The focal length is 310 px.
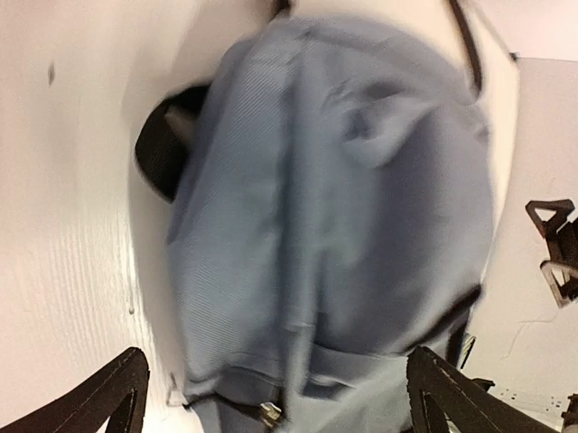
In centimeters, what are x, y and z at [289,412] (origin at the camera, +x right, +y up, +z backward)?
(0.5, -11.7, -15.2)

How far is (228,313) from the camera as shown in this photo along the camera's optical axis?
0.464ft

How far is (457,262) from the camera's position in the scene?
0.590 feet

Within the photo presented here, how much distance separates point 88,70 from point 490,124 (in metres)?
0.589

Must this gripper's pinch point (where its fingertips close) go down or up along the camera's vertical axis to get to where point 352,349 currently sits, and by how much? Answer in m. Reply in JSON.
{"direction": "down", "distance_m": 0.027}

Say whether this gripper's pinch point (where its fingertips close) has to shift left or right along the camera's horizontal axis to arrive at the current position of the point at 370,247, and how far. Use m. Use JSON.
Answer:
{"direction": "right", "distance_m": 0.051}

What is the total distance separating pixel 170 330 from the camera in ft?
0.655

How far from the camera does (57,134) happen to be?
0.132 meters

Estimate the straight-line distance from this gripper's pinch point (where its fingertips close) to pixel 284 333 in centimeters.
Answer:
5.3

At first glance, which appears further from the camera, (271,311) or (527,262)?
(527,262)

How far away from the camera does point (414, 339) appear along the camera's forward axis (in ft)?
0.522

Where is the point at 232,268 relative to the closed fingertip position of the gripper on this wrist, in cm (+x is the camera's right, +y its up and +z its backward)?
(-2.3, 2.6, -4.4)

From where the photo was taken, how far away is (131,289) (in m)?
0.177

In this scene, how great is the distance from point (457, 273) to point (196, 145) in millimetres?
187

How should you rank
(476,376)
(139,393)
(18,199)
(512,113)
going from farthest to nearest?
(476,376) > (512,113) > (18,199) > (139,393)

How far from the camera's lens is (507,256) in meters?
0.622

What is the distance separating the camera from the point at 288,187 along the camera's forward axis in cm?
13.9

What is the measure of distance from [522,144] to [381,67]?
26.47 inches

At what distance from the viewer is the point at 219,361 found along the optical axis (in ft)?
0.481

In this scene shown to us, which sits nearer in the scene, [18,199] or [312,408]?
[18,199]

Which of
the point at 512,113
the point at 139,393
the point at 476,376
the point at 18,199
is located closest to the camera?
the point at 139,393

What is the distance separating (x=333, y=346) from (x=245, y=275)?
0.229 feet

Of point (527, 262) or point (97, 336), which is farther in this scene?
point (527, 262)

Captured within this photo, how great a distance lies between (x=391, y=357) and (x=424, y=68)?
194 mm

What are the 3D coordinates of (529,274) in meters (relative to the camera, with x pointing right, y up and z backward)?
(0.608, -0.156, -0.572)

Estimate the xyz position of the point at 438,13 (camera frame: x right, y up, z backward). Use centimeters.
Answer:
(19.7, 24.8, -29.6)

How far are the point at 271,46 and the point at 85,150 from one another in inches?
4.43
